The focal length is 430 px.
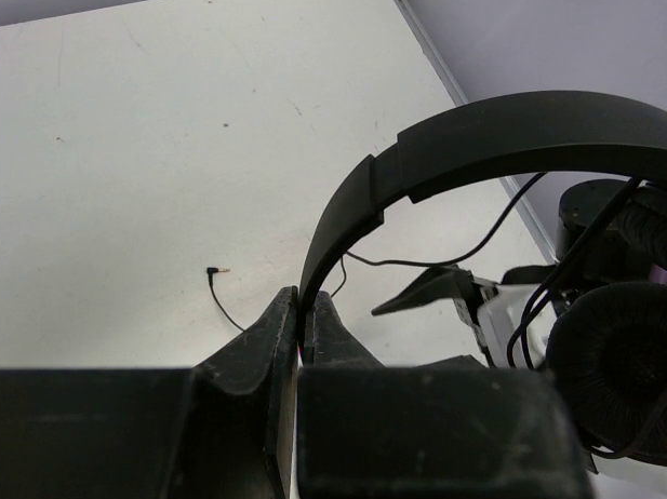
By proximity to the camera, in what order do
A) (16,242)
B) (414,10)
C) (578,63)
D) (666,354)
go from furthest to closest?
(414,10)
(578,63)
(16,242)
(666,354)

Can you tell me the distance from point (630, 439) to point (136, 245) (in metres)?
0.502

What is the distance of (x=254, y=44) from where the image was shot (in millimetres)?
636

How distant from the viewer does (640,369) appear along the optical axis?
0.167 metres

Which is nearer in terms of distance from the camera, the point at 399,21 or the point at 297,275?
the point at 297,275

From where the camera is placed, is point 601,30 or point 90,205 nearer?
point 90,205

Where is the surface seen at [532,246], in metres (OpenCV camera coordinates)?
(0.331, -0.005, 0.712)

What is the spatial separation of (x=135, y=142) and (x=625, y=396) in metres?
0.563

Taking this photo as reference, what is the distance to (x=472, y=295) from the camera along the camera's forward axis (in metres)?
0.341

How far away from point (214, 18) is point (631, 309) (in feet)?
2.148

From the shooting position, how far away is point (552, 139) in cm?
8.2

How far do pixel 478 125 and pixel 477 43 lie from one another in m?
0.752

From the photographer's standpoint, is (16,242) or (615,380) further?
(16,242)

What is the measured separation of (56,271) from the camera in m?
0.476

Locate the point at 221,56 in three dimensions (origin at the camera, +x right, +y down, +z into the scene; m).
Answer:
(-0.164, -0.281, 0.612)

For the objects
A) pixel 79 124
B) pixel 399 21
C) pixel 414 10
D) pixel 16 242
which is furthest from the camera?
pixel 414 10

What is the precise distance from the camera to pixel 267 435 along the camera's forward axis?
0.068 metres

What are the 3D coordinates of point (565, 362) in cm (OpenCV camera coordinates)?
(9.6, 4.7, 17.7)

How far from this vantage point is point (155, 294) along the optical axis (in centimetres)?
50.5

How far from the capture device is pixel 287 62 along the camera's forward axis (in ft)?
2.120

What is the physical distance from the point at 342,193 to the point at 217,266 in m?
0.452

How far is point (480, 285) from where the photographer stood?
337 mm

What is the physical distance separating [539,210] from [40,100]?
2.518 feet
